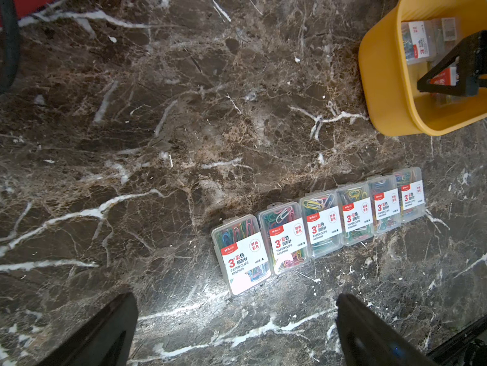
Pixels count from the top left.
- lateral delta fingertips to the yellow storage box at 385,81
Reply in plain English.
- Measured left/right from the fingertips, the yellow storage box at 385,81 sits 18.7 cm right.
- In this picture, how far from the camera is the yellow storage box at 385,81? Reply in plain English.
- The yellow storage box at 385,81 has a depth from the camera of 26.0 cm.
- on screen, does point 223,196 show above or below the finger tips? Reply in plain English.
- In the photo, point 223,196 is above the finger tips.
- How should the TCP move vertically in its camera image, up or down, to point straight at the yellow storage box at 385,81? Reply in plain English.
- Judging by the wrist camera, the tool tip reaches alignment with the yellow storage box at 385,81 by moving up.
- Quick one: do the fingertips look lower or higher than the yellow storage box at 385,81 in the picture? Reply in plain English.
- In the picture, the fingertips appear lower than the yellow storage box at 385,81.
